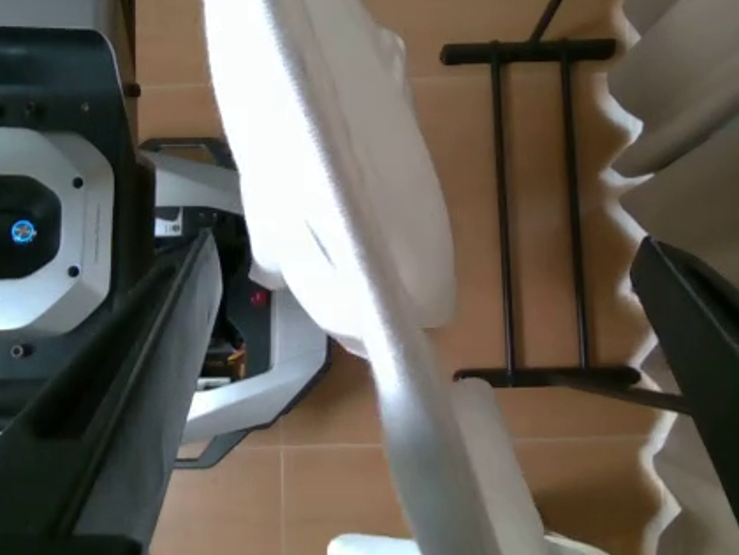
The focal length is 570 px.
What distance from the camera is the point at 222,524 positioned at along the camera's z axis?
123.0 centimetres

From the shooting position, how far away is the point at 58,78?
1.278ft

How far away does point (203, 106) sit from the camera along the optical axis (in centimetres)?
124.4

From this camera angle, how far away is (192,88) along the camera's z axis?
1246 millimetres

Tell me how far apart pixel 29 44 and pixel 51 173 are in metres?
0.088

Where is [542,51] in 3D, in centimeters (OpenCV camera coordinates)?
(40.8, -53.1, 131.1)

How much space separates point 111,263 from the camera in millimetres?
395

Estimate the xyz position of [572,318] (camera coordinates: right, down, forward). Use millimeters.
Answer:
(457, 90, 1251)

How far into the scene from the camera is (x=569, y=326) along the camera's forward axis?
49.17 inches

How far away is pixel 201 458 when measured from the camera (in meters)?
1.042

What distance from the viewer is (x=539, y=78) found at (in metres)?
1.295

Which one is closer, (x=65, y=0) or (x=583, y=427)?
(x=65, y=0)

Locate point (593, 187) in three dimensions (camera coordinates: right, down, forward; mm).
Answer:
(517, -208, 1282)

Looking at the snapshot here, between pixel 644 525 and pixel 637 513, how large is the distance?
31 millimetres

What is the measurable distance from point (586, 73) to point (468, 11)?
316 mm

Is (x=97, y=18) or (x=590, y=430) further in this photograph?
(x=590, y=430)

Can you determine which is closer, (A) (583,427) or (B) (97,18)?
(B) (97,18)

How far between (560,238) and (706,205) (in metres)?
0.312

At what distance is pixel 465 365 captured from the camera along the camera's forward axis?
1.255 meters

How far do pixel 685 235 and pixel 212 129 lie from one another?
1019mm

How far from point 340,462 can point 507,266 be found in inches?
22.55
